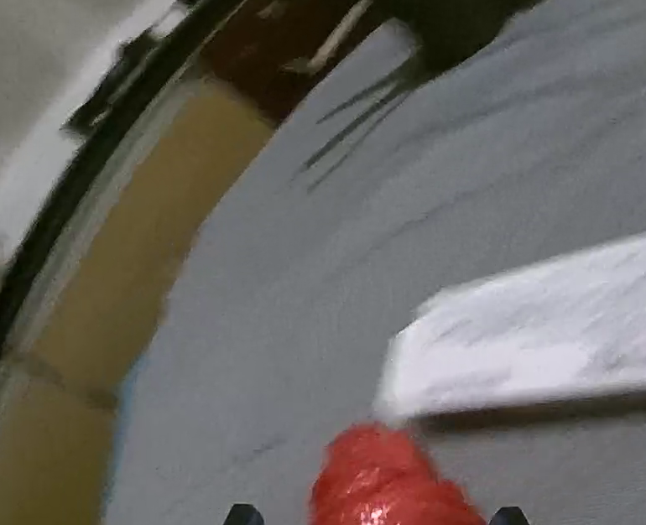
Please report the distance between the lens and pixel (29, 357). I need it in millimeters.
488 mm.
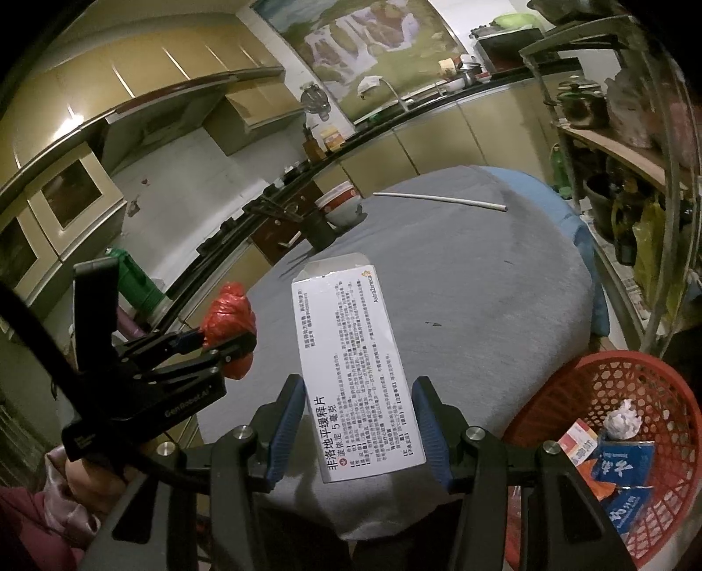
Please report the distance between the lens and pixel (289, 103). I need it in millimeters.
1652 mm.
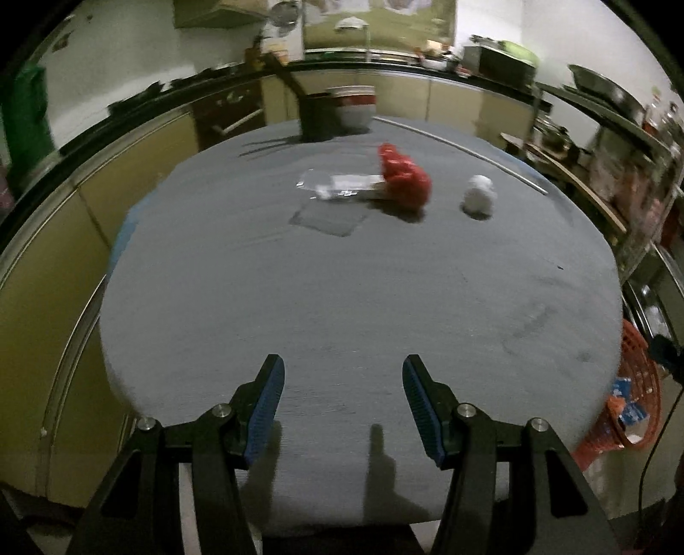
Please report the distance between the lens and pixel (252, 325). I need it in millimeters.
205 mm.
